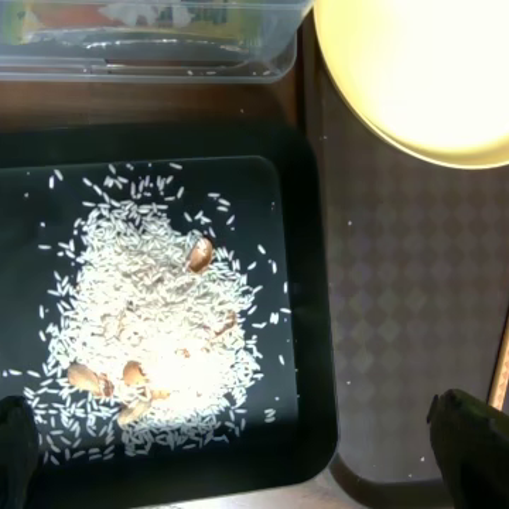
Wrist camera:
need to line up on the yellow plate @ [463, 75], how much each way Answer: 147 millimeters right, then 47 millimeters up
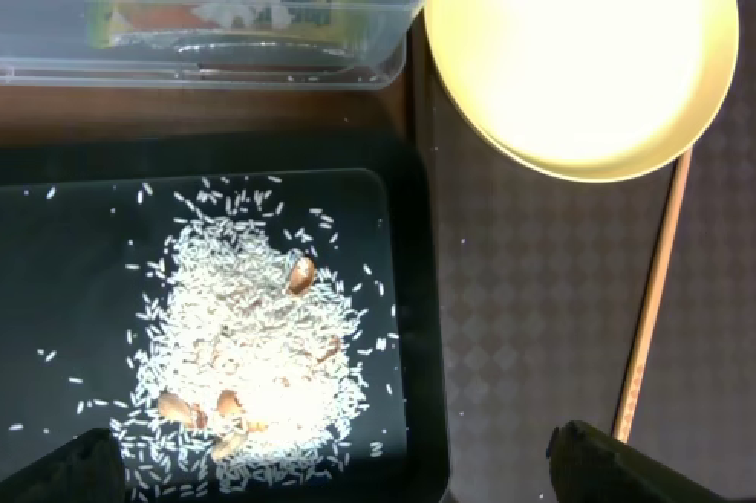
need to line up on the yellow plate @ [585, 81], how much each way Answer: 147 millimeters right, then 47 millimeters up
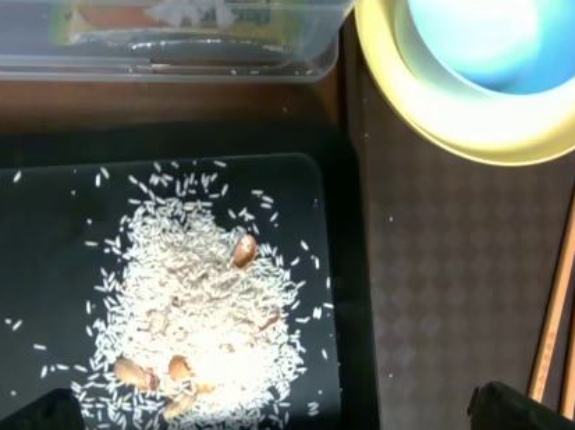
need to line up on the yellow plate @ [503, 130], how much each way Answer: 146 millimeters right, then 15 millimeters up
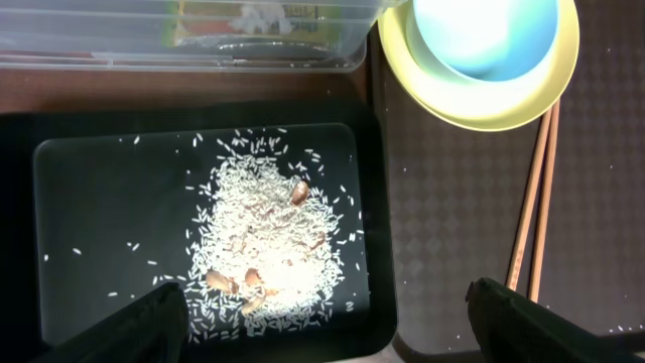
need to line up on the blue bowl @ [489, 36], how much each way Answer: 151 millimeters right, then 61 millimeters up
